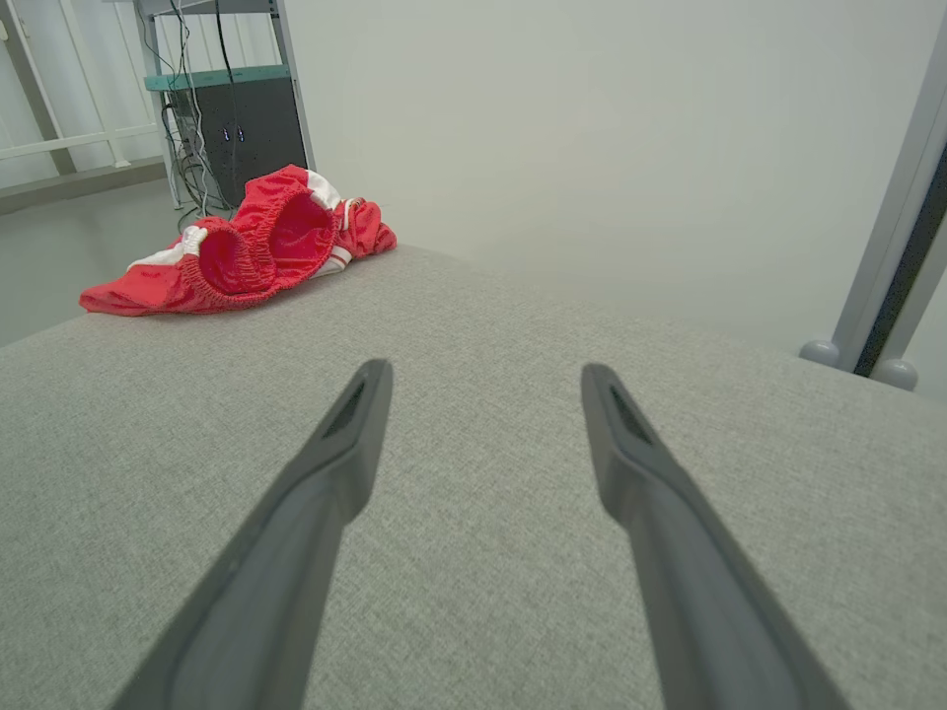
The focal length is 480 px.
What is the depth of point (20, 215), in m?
1.884
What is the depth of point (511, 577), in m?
0.181
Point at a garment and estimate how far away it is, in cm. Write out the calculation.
Location: (294, 235)
Opposite edges: (86, 310), (360, 199)
Apparent size = sqrt((360 - 86)^2 + (310 - 199)^2) = 296 px
Actual size ≈ 27.2 cm
Distance from the camera = focal length * actual size / apparent size = 480 * 27.2 / 296 = 44.1 cm
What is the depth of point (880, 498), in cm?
20.9
